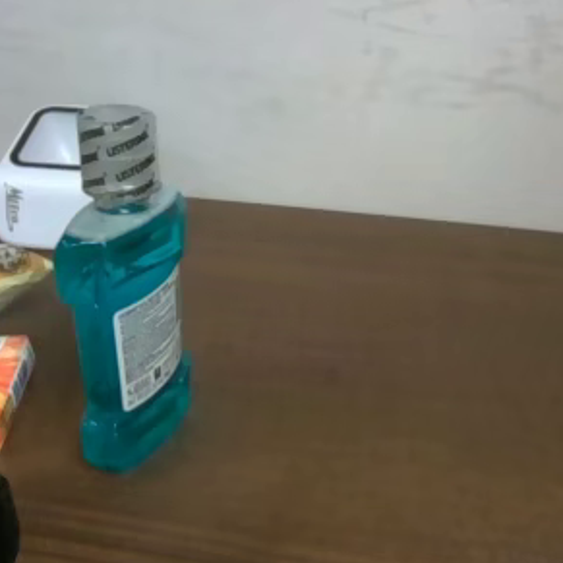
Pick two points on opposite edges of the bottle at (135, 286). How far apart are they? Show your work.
Physical size ≈ 5.6 cm
Edges: (58, 290), (179, 285)
Size in pixels = √((179 - 58)² + (290 - 285)²) = 121 px
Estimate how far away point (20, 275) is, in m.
0.381
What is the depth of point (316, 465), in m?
0.332
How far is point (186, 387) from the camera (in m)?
0.350
